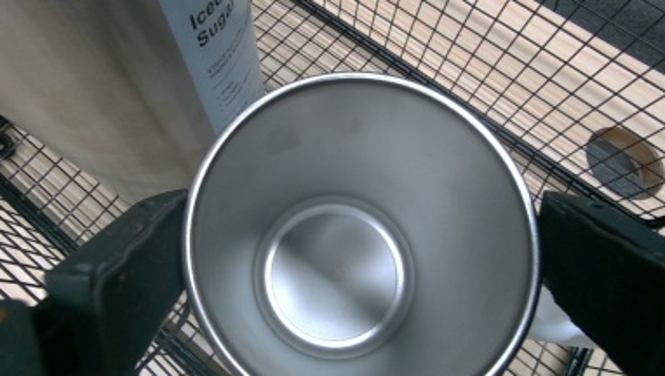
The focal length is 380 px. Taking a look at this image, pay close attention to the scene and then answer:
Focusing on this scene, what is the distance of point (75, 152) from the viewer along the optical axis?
0.374ft

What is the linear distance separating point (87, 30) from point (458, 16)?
0.25 m

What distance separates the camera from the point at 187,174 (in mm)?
134

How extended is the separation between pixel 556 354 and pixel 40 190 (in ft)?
0.91

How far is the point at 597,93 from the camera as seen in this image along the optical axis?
25.4 centimetres

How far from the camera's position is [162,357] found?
17.4 cm

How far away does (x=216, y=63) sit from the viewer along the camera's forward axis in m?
0.11

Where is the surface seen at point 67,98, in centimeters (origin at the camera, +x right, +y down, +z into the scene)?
(-6.3, -2.1, 8.8)

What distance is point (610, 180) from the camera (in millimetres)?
234

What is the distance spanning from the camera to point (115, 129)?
0.338 feet

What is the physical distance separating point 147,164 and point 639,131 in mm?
290

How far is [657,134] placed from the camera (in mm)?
246

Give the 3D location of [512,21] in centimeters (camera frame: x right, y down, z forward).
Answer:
(13.0, -12.0, 27.0)

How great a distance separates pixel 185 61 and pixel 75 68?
0.079 feet

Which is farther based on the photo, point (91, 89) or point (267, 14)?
point (267, 14)

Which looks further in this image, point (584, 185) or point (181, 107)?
point (584, 185)

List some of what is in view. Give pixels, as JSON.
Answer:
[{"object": "steel cup", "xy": [356, 234]}]

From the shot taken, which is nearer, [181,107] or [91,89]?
[91,89]
